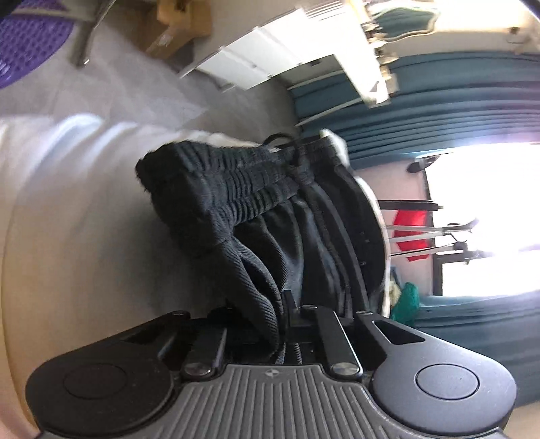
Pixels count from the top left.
the white cabinet near 263,54 distance from lens: 0.9 m
lens-to-point at 440,270 distance: 1.8 m
camera-nearest of the point at 479,183 and the point at 200,407: the point at 200,407
distance from camera to the point at 423,51: 1.3 m
